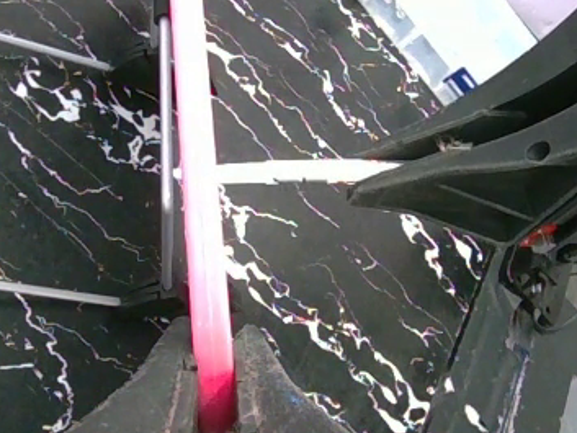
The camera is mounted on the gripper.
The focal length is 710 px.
- true distance pixel 486,190 to pixel 530,226: 3.1 centimetres
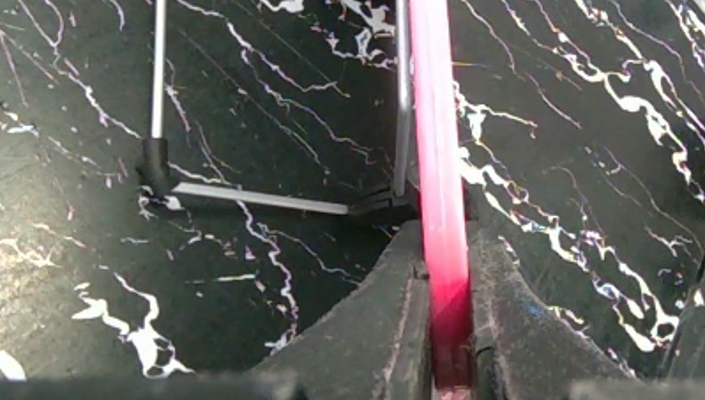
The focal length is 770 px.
- true distance pixel 313,253 to pixel 371,243: 3.3 centimetres
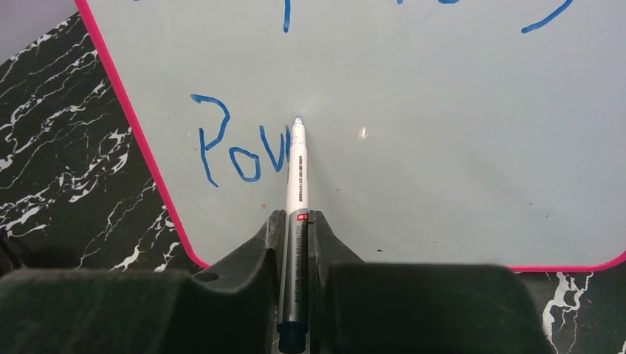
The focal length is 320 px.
- true distance pixel 432,164 to pixel 552,26: 9.2 centimetres
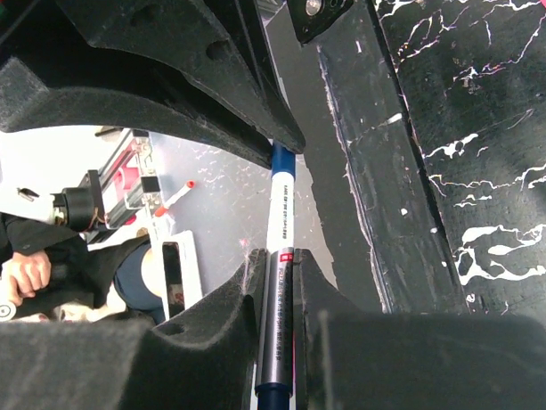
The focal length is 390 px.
- true distance pixel 411,16 to pixel 273,241: 24.2 centimetres
